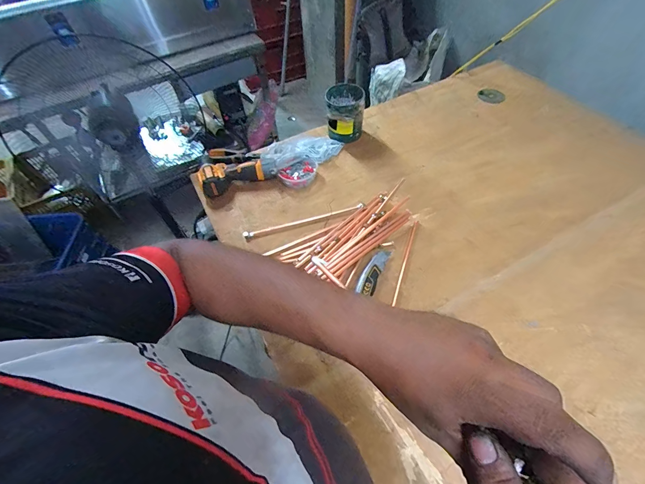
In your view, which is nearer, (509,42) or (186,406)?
(186,406)

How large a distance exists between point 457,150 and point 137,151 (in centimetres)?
148.4

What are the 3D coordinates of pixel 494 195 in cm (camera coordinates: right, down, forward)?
(44.4, -12.0, 81.5)

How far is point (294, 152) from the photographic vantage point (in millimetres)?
917

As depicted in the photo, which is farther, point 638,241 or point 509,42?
point 509,42

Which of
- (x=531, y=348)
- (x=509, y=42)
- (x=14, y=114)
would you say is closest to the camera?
(x=531, y=348)

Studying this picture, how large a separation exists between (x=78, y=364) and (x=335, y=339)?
16.8cm

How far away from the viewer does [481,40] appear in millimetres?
1208

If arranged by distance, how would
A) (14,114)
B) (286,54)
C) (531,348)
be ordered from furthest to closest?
(286,54) → (14,114) → (531,348)

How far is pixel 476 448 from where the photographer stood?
0.635ft

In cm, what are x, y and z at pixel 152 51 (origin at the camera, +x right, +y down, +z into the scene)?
(-75.2, -84.5, 139.7)

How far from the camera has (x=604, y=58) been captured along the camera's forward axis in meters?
0.917

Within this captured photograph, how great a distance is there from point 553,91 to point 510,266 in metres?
0.763

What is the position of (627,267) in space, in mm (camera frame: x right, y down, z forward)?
(637, 54, 659)

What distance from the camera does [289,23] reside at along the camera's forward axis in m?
2.271

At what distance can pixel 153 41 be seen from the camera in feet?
4.495

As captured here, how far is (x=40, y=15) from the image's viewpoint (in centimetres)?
107.3

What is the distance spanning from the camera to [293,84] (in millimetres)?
2533

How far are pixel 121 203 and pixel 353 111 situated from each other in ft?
5.140

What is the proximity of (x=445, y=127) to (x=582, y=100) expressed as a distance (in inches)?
17.95

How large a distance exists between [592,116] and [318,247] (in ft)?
3.210

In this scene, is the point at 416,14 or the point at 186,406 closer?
the point at 186,406

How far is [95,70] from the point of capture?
1.292m
